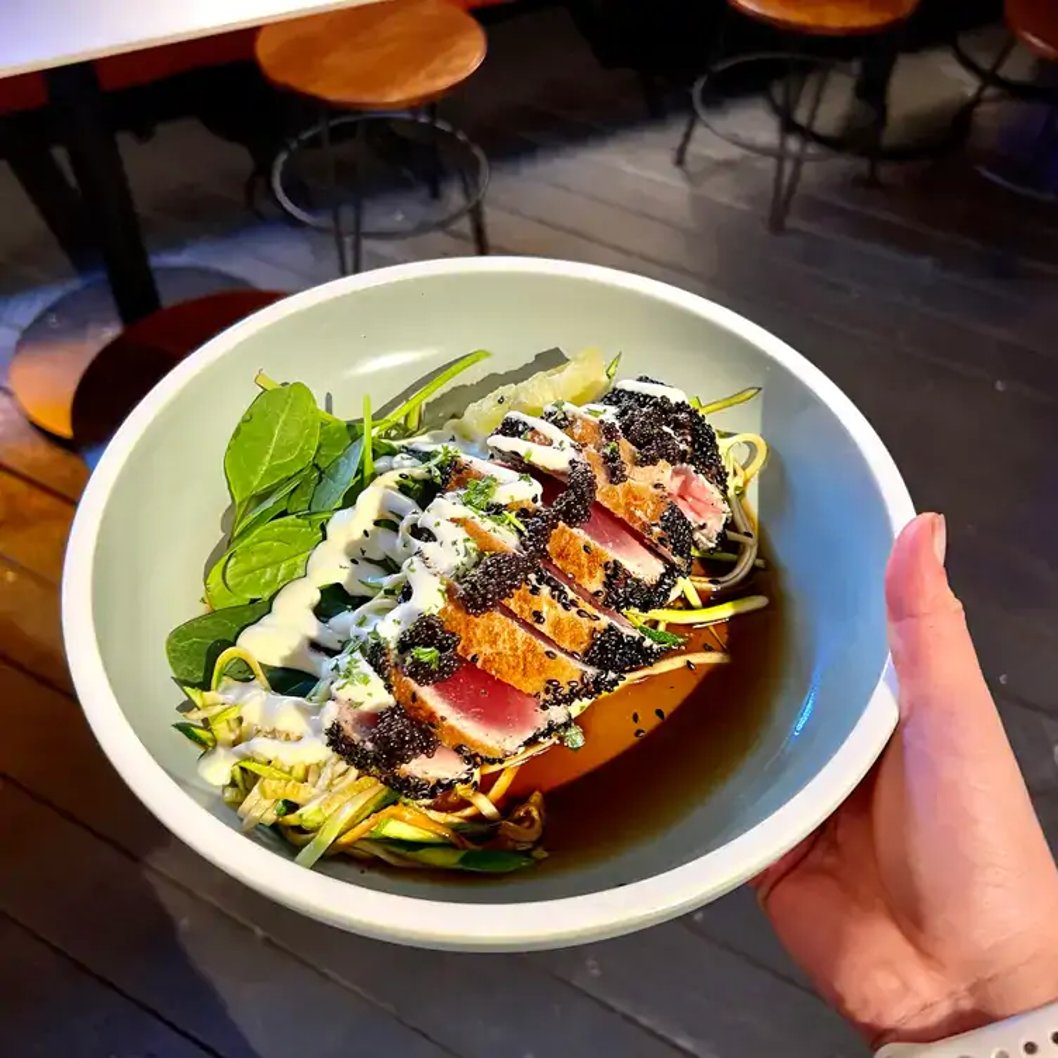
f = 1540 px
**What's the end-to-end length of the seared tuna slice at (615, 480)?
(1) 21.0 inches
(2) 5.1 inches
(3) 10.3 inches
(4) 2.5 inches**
4

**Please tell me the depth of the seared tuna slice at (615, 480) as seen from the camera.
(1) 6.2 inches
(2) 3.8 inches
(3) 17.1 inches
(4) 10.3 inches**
3

